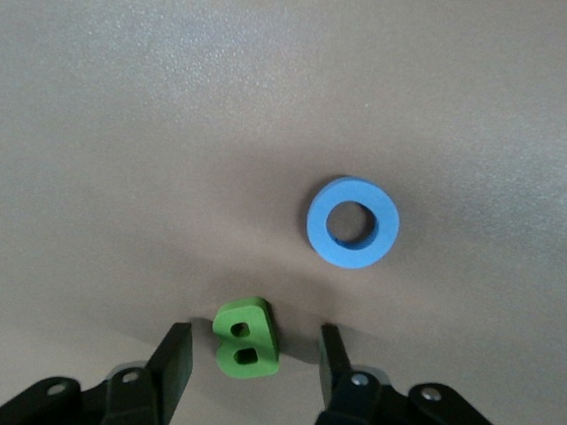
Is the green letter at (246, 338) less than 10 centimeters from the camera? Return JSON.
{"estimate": false}
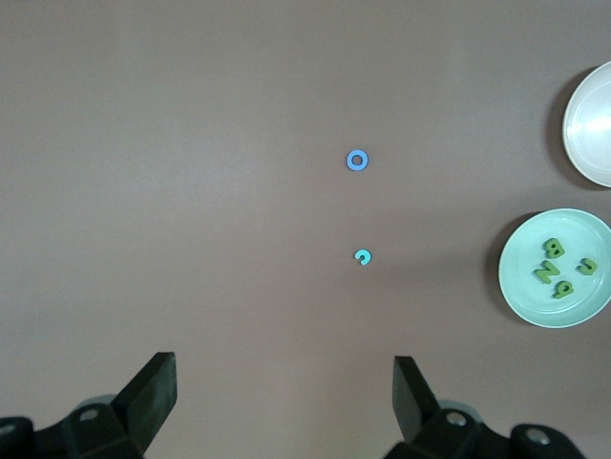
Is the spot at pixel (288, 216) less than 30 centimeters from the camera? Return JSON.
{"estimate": false}
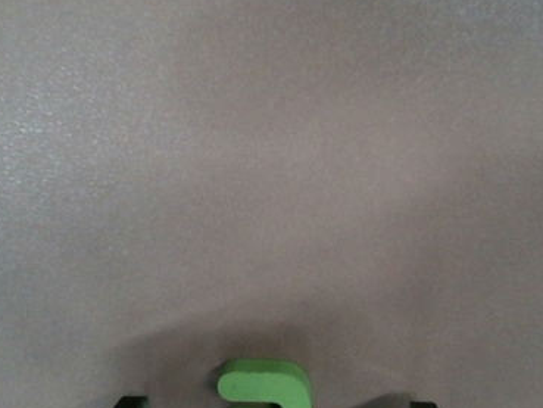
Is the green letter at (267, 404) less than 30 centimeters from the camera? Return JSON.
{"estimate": true}
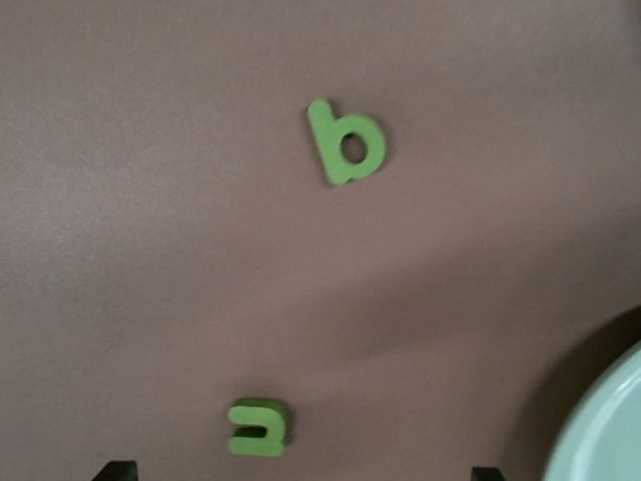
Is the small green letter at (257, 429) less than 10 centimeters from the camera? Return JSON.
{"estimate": false}
